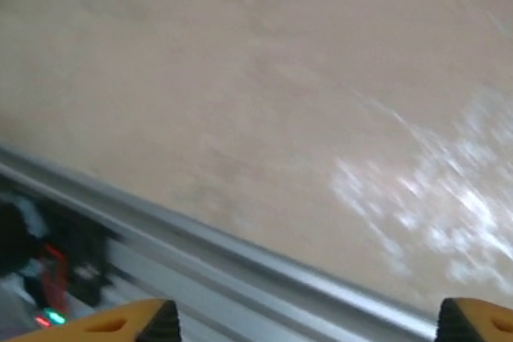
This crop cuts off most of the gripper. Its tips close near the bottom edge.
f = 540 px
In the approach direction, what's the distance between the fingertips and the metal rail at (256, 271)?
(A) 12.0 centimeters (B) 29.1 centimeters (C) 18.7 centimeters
C
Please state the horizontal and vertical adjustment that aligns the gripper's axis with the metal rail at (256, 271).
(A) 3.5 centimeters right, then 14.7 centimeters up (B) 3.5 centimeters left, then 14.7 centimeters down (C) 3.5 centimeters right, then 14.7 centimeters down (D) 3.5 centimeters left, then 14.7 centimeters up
B
